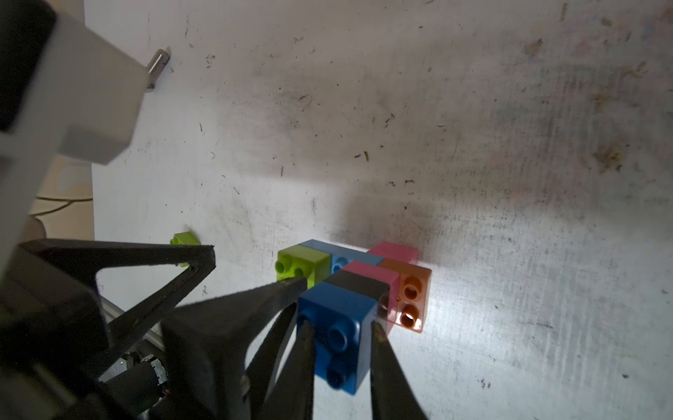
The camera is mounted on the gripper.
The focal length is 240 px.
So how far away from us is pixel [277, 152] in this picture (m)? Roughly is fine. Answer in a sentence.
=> That's 0.25 m.
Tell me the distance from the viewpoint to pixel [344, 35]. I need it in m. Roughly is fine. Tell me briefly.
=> Roughly 0.21 m from the viewpoint.
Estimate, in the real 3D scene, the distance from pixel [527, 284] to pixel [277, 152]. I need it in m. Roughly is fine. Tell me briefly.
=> 0.24 m
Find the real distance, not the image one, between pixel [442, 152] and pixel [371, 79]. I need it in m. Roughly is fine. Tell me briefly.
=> Close to 0.08 m.
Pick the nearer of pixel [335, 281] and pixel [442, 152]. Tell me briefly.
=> Should be pixel [335, 281].
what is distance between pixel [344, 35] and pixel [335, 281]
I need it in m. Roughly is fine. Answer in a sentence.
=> It's about 0.20 m.
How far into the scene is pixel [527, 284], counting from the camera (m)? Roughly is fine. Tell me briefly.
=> 0.16 m.
